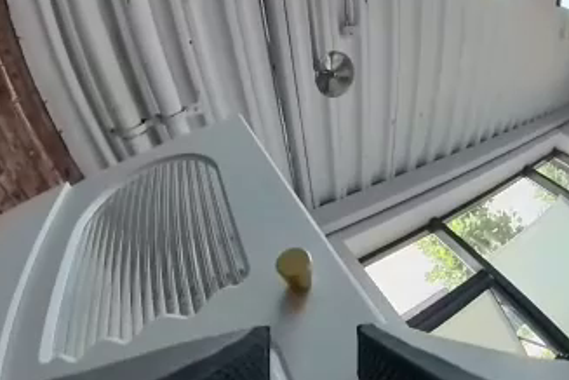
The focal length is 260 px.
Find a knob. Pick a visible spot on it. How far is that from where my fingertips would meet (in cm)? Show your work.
Where the fingertips would meet: at (333, 319), depth ≈ 11.0 cm
Knob: at (294, 269), depth ≈ 13.7 cm
Ahead = object depth − fingertip depth = 13.7 − 11.0 = 2.7 cm
Right of the fingertips ≈ -1.9 cm
Down from the fingertips ≈ -1.6 cm
Total distance = √(ahead² + right² + down²) = √(2.7² + (-1.9)² + (-1.6)²) = 3.7 cm
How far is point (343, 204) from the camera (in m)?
2.048
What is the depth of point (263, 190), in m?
0.215
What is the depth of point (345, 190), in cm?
209.6
